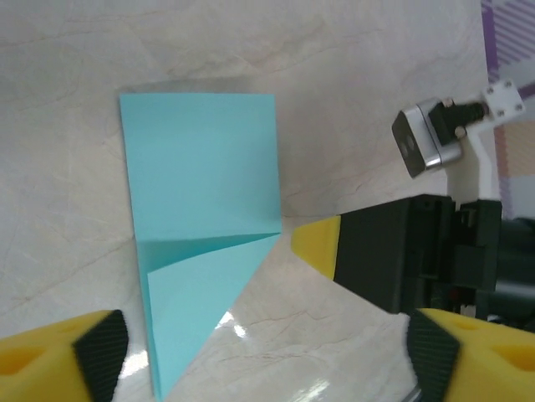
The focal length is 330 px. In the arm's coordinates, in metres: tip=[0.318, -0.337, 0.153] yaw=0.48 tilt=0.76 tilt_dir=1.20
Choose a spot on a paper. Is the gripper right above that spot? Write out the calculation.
Paper: pixel (201, 176)
Spot straight below the gripper: (139, 263)
Error right in the image ≈ 0.038 m
Error up in the image ≈ 0.055 m
Image right, in the arm's axes = (cos(yaw), sin(yaw)) = (cos(0.48), sin(0.48)) = (0.887, 0.462)
Image up, in the arm's axes = (-sin(yaw), cos(yaw)) = (-0.462, 0.887)
Move = error right × image right + error up × image up = 0.038 × (0.887, 0.462) + 0.055 × (-0.462, 0.887) = (0.008, 0.066) m
New position = tip + move = (0.318, -0.337) + (0.008, 0.066) = (0.326, -0.271) m
Distance to move = √(0.008² + 0.066²) = 0.066 m
Lined up (within 0.02 m)? 0.066 ≥ 0.02, so no
